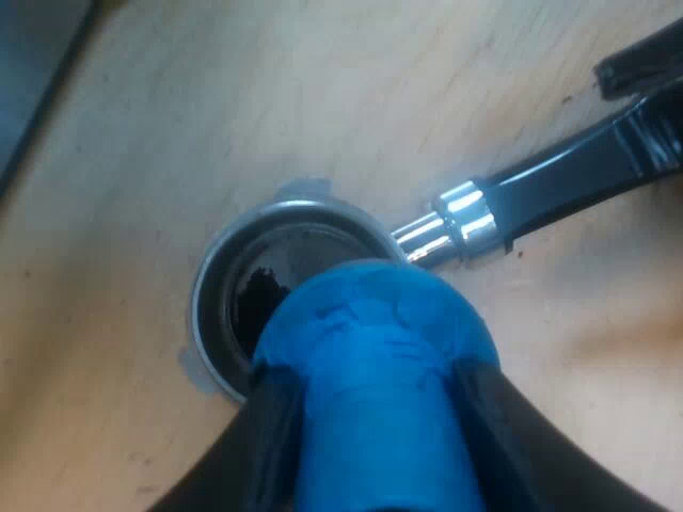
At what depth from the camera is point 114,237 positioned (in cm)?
20.2

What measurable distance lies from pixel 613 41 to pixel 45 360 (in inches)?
8.30

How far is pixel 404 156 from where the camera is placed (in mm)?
212

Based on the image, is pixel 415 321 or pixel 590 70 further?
pixel 590 70

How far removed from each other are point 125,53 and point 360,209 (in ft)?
0.292

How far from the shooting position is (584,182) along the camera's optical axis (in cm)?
19.4

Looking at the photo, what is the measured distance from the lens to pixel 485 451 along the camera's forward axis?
9.6 cm

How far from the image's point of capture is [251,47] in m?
0.209

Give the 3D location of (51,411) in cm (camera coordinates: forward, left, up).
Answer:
(19.7, 9.0, -4.2)

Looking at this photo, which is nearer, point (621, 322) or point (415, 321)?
point (415, 321)

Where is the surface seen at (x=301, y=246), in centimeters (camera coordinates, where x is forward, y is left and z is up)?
(19.7, 1.5, 0.8)

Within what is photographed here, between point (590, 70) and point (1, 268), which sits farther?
point (590, 70)

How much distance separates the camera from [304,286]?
0.128 meters

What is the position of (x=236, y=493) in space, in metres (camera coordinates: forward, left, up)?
(0.085, 0.015, -0.029)

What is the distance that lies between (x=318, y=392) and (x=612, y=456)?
0.150m

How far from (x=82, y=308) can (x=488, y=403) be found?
14.5 cm

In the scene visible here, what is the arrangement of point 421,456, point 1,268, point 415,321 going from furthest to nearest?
point 1,268
point 415,321
point 421,456

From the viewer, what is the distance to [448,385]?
110mm

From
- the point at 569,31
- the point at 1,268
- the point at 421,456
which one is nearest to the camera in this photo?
the point at 421,456

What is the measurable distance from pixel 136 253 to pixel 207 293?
0.030 metres

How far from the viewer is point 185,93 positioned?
0.206 meters

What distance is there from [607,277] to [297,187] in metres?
0.107

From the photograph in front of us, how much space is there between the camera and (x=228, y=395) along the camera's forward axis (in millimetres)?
193
